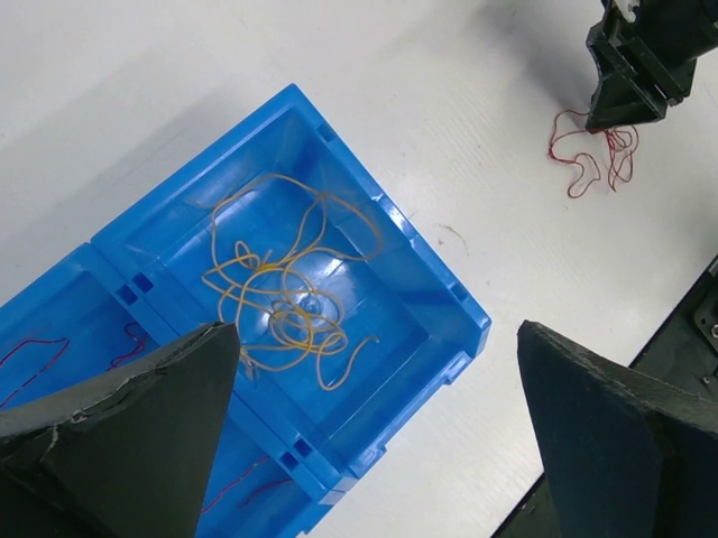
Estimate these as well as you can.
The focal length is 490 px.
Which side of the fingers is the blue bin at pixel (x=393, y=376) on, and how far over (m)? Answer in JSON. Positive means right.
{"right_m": 0.011}
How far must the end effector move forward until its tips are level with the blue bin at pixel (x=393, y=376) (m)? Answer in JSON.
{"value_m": 0.121}
